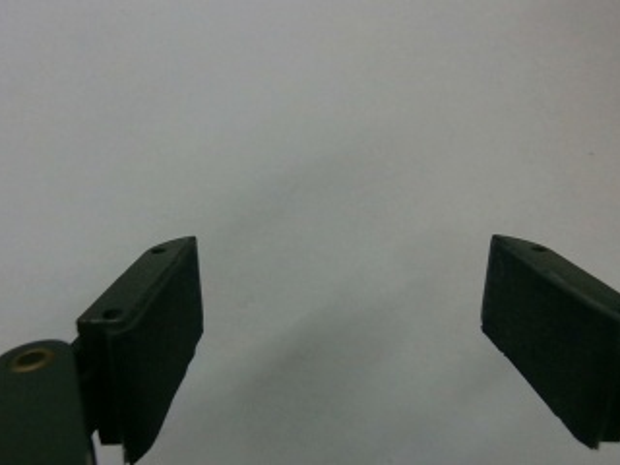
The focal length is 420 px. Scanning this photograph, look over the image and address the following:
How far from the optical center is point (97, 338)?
0.065m

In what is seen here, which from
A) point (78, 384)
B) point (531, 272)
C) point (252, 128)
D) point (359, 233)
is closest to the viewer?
point (78, 384)

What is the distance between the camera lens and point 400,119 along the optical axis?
18.4 cm

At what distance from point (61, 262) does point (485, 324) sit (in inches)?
5.82

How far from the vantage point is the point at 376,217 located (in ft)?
0.528

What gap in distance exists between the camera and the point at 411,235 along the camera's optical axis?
157 mm

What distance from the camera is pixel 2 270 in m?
0.158

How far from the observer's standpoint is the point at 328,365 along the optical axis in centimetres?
13.6

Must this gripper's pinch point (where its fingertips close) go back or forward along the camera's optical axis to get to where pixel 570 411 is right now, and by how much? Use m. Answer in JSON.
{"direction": "back", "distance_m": 0.040}

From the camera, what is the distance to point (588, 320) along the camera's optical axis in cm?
6.8

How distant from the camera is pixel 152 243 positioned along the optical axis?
0.525ft

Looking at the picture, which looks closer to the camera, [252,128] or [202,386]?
[202,386]

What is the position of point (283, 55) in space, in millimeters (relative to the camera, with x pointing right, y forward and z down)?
(-13, 207, -87)

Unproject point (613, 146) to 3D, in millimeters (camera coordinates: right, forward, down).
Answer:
(125, 172, -36)

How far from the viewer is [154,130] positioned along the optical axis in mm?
187

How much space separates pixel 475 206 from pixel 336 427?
0.312 feet

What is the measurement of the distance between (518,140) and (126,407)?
0.173 m

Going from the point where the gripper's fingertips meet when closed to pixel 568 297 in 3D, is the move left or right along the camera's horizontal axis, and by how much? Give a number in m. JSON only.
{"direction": "right", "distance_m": 0.035}

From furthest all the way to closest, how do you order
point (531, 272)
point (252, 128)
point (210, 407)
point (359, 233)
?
1. point (252, 128)
2. point (359, 233)
3. point (210, 407)
4. point (531, 272)

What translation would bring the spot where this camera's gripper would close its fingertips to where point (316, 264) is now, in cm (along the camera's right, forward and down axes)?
(-0.7, 3.9, 0.4)

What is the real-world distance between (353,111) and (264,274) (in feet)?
0.280

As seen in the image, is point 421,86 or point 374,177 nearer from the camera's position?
point 374,177

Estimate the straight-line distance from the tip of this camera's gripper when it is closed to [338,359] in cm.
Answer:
4.1

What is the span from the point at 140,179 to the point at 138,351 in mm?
123

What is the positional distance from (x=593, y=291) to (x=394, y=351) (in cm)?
7.5

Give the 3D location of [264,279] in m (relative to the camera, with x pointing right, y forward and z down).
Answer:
(-0.016, 0.151, 0.017)

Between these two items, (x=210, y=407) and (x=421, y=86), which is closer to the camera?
(x=210, y=407)
